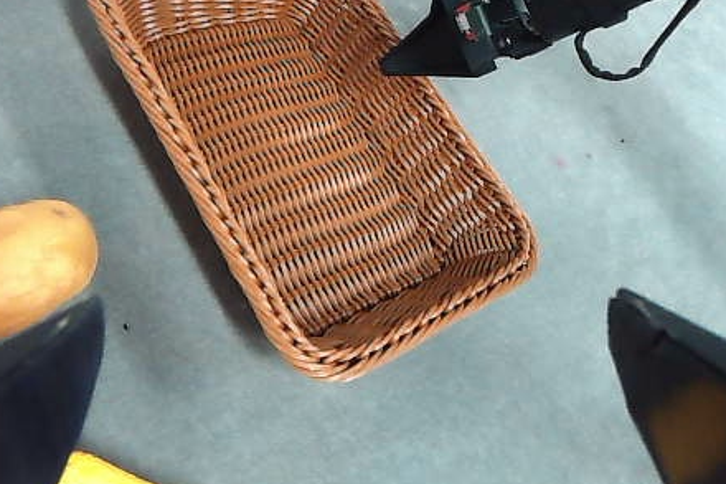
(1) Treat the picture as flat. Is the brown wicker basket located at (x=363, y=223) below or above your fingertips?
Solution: Above
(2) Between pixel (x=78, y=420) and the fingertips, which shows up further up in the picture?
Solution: The fingertips
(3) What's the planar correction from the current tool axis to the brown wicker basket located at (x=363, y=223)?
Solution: 0.3 cm right, then 13.6 cm down
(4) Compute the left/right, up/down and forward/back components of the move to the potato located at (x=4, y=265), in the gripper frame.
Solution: 16.0 cm left, then 8.9 cm down, then 18.8 cm forward
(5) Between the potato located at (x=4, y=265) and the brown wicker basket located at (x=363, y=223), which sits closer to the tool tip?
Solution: The potato
